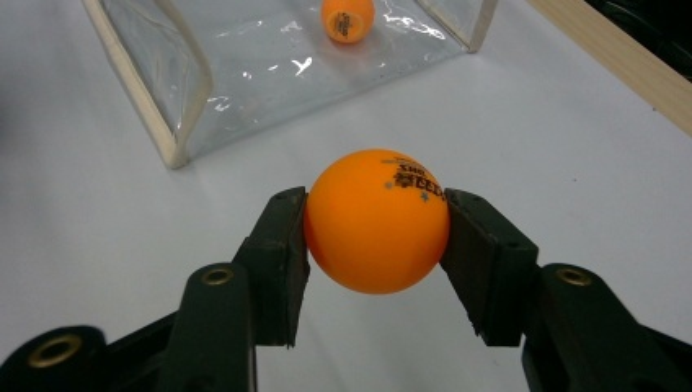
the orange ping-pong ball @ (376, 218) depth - 7.9 cm
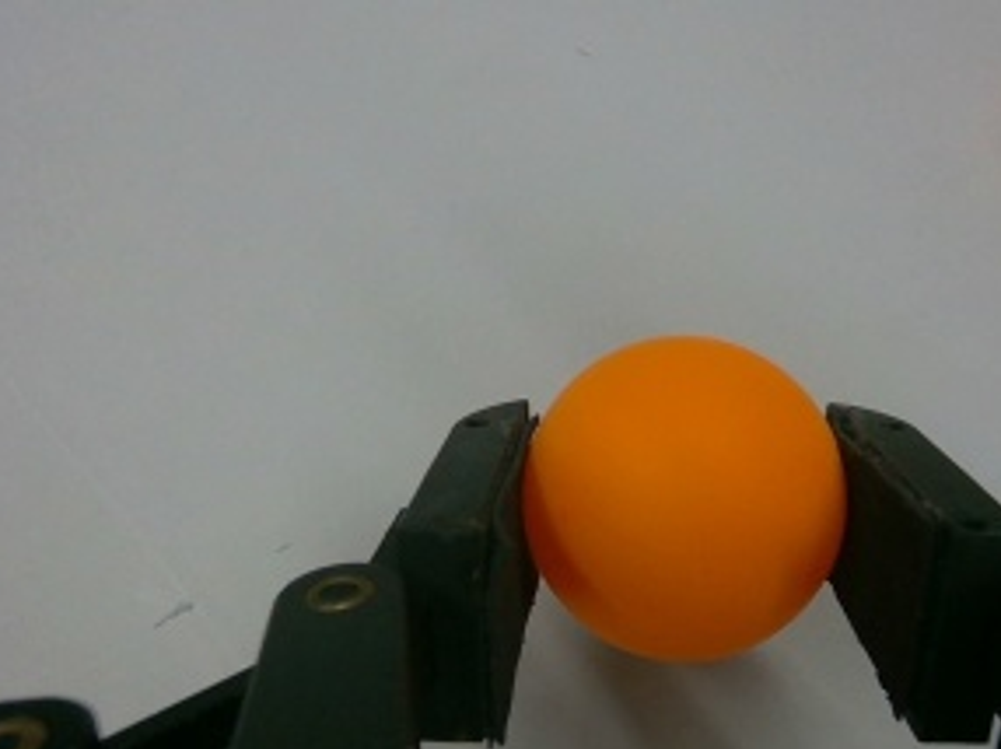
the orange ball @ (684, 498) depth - 7.4 cm
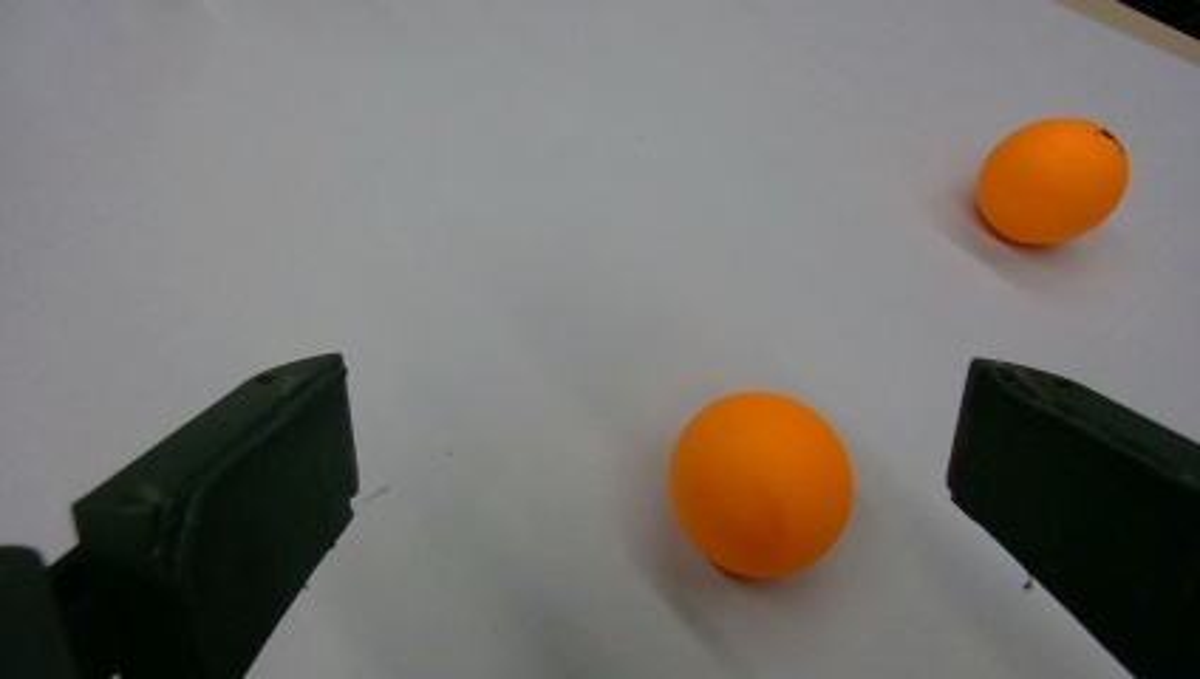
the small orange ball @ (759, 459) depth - 12.4 cm
